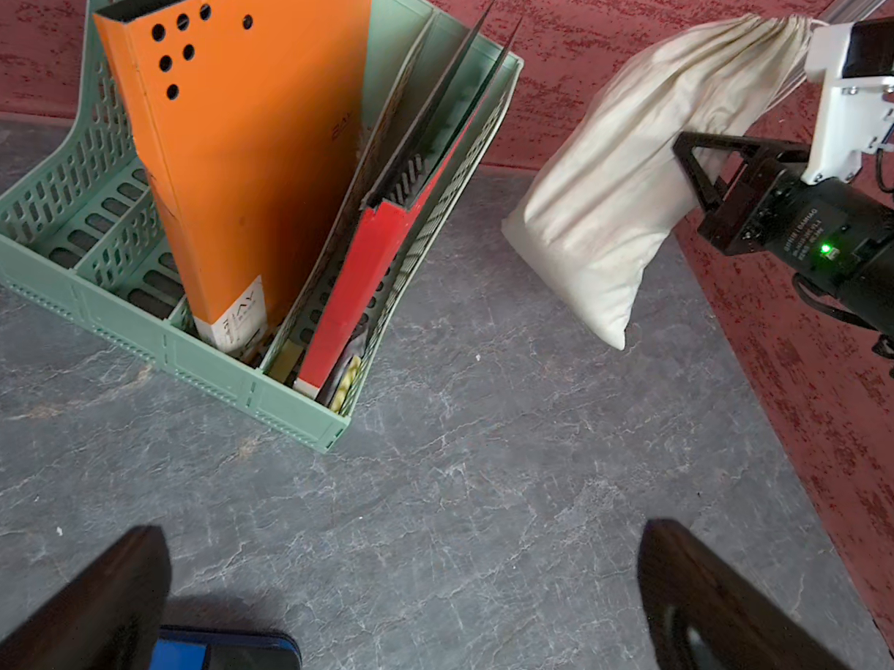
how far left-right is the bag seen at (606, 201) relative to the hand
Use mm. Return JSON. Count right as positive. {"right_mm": 177}
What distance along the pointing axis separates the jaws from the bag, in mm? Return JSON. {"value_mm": 345}
